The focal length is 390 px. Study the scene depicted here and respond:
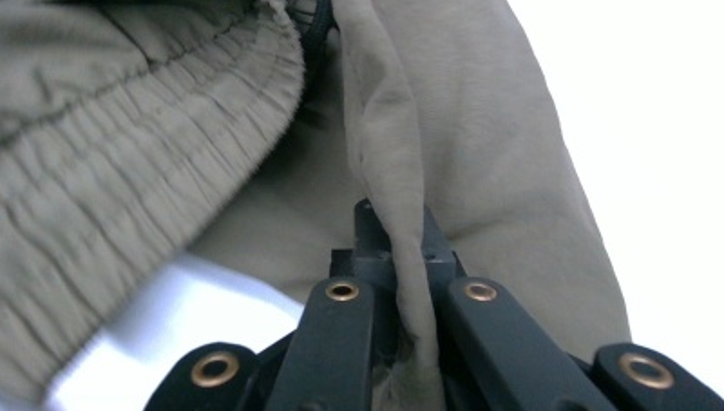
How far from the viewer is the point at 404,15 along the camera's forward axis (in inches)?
5.51

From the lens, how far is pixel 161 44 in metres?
0.14

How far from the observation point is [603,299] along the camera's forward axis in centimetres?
11.5

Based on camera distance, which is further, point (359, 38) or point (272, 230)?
point (272, 230)

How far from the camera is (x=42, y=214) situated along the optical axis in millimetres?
101

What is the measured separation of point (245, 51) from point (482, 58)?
8.8 centimetres

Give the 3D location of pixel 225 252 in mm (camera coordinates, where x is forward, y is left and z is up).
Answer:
(146, 51, -18)

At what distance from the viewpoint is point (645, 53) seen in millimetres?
200

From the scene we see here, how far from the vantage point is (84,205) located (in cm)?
10.6

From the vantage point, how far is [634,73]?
0.20 meters

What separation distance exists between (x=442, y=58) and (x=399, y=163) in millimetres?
66

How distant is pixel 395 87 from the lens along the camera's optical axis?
97 millimetres

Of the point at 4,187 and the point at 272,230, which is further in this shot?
the point at 272,230

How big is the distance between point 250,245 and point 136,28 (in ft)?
0.28

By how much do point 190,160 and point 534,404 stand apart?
0.11 m

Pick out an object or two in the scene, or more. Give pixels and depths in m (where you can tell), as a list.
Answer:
- fabric (399,152): 0.091 m
- elastic band (118,180)

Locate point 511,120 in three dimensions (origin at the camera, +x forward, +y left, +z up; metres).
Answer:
(0.133, -0.050, 0.029)

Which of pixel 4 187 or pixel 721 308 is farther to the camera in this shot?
pixel 721 308
